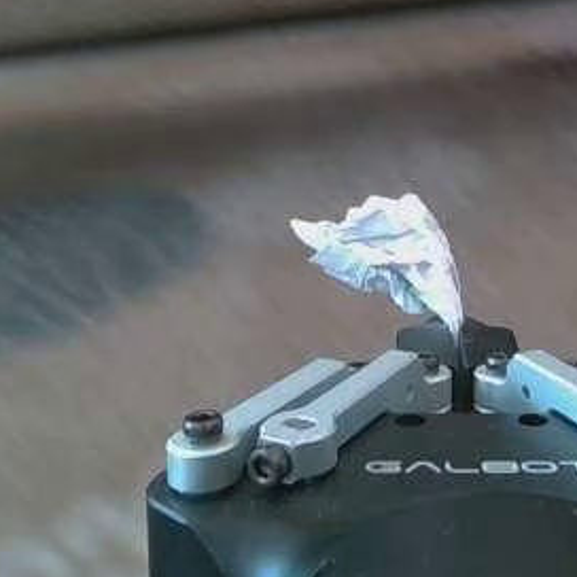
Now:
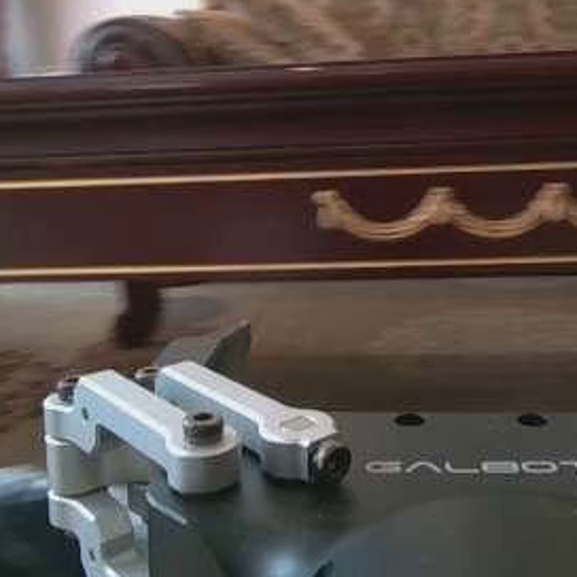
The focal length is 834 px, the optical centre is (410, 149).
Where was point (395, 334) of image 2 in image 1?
[156, 90]
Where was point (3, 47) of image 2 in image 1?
out of view
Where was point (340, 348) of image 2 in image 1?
[94, 109]
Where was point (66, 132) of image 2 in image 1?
out of view
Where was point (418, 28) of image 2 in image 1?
out of view
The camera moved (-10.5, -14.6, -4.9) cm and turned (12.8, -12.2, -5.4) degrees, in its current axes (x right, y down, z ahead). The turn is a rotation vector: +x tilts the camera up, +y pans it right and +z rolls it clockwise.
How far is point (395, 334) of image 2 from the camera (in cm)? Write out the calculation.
In image 1: (156, 90)
Lens distortion: small
Without the rotation = (156, 90) rotated by (-12.8, 12.2, 5.4) degrees = (338, 262)
Parallax in y = 262 - 334 = -72 px
Pixels from centre = 262 - 149 = 113 px
Depth = (focal length * move down - pixels from centre * move ahead) / parallax = (834 * (-14.6) - 113 * (-4.9)) / (-72) = (-12176.4 - (-553.7)) / (-72) = -11622.7 / (-72) = 161.4 cm
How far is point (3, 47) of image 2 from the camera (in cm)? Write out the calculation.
In image 1: out of view, so can't triangulate
Depth by eye: about 285.9 cm
